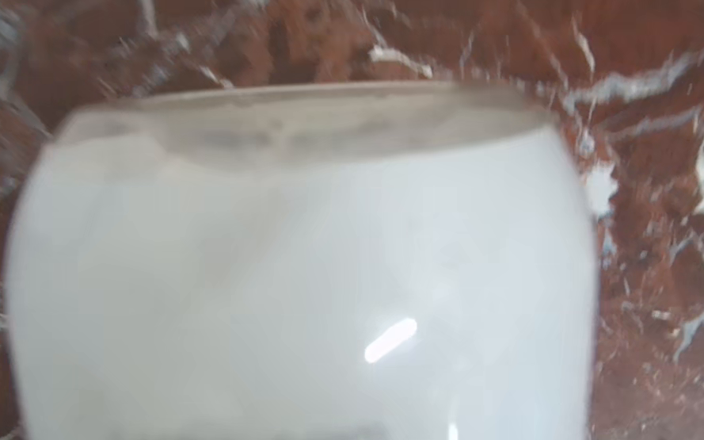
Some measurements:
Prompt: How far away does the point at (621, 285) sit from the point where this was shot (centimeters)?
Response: Maybe 20.5 cm.

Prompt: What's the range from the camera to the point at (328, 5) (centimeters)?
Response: Somewhere near 23.1 cm.

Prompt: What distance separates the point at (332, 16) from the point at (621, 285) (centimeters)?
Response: Around 15.4 cm, point to point.

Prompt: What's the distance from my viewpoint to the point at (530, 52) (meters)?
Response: It's 0.216 m away.

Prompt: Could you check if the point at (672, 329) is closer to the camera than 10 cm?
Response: No.

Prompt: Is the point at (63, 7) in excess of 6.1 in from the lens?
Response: Yes.

